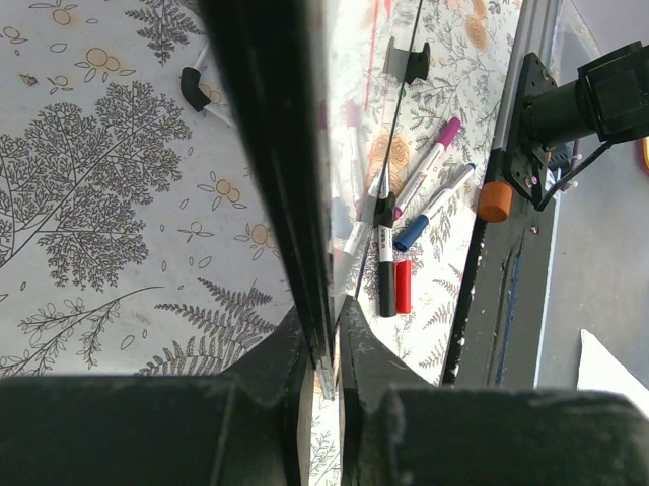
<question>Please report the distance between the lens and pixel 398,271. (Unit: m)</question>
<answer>0.339 metres</answer>
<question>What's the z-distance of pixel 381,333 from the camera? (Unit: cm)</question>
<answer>32.7 centimetres</answer>
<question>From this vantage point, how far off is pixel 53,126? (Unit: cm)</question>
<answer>21.8 centimetres</answer>
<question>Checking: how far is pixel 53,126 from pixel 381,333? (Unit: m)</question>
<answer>0.245 metres</answer>
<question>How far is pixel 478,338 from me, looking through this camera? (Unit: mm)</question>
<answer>396 millimetres</answer>
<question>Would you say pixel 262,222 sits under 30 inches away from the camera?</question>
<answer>Yes</answer>
